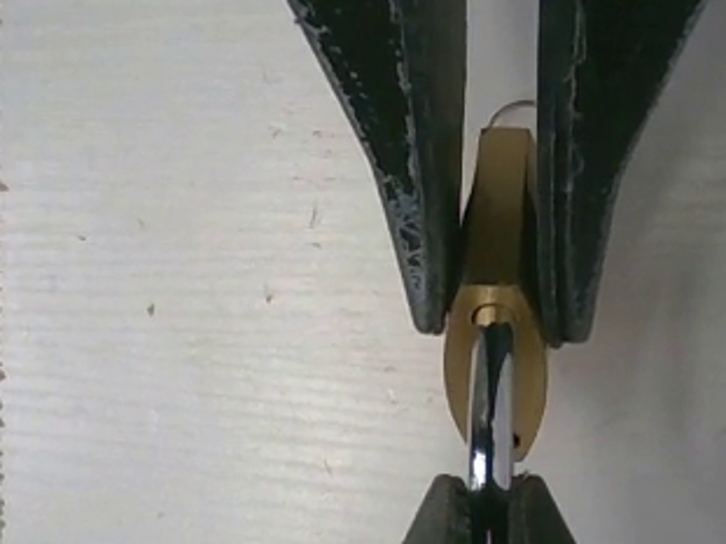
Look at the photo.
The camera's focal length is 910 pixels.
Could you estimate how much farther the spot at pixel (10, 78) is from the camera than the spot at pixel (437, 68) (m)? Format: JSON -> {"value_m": 0.107}
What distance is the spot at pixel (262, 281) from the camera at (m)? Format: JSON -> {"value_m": 0.213}
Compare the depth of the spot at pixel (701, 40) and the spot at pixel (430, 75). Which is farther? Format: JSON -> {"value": "spot at pixel (701, 40)"}
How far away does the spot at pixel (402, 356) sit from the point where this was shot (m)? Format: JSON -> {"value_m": 0.203}
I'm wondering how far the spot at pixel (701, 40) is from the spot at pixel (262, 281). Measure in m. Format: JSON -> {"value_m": 0.108}
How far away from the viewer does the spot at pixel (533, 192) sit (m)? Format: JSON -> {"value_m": 0.158}
